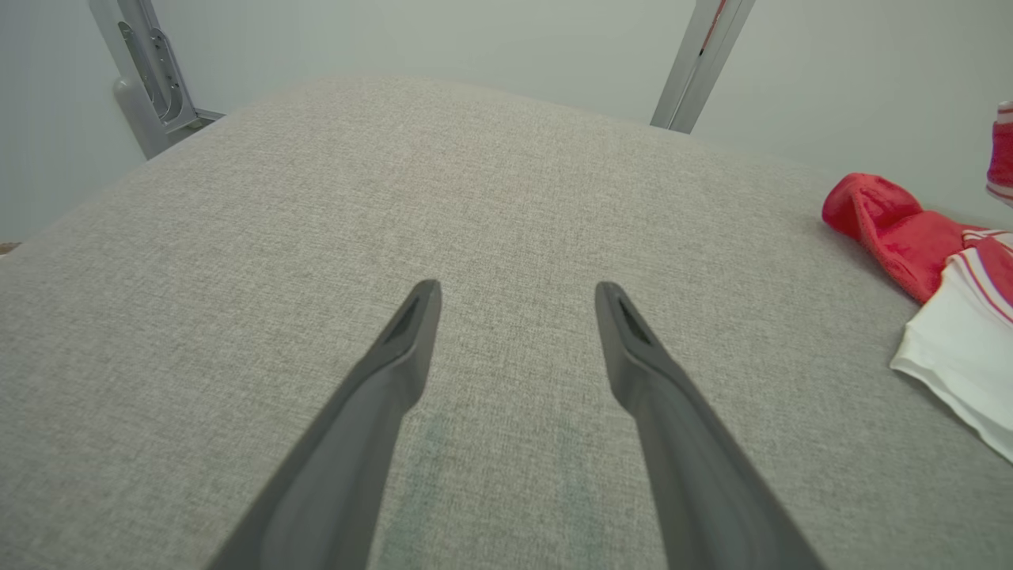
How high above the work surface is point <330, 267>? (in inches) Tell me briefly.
Relative to the work surface, the height of point <330, 267> is 0.0 inches.

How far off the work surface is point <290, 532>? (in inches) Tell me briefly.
Measured up from the work surface, point <290, 532> is at 3.1 inches.

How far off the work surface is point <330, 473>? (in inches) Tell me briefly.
Relative to the work surface, the height of point <330, 473> is 3.0 inches.

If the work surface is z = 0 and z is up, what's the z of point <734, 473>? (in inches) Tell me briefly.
Measured up from the work surface, point <734, 473> is at 3.3 inches.

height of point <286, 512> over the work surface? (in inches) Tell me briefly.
Relative to the work surface, the height of point <286, 512> is 3.1 inches.

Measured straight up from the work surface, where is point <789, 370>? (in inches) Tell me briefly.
Point <789, 370> is 0.0 inches above the work surface.

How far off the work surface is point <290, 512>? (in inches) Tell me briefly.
Measured up from the work surface, point <290, 512> is at 3.1 inches.

